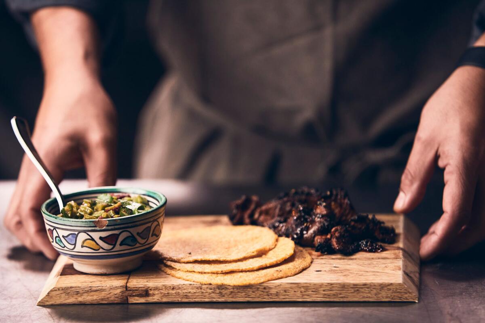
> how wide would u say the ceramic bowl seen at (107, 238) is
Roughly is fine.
4 inches
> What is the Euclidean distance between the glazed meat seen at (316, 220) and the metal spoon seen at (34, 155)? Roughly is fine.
12 inches
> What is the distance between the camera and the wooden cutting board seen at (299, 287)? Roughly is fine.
27 inches
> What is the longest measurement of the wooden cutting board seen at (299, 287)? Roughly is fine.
14 inches
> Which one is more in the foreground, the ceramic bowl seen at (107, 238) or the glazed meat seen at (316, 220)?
the ceramic bowl
